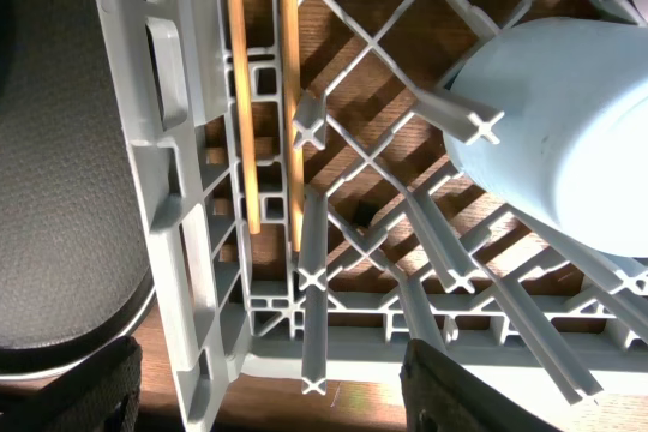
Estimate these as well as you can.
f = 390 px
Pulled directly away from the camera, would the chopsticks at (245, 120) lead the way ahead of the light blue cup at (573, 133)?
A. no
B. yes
B
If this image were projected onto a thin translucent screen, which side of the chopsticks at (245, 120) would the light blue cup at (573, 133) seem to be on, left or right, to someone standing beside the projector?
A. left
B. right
B
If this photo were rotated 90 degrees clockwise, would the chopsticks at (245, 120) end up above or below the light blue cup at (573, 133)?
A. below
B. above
B
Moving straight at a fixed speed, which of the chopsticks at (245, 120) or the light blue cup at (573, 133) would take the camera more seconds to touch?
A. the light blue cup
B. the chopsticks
B
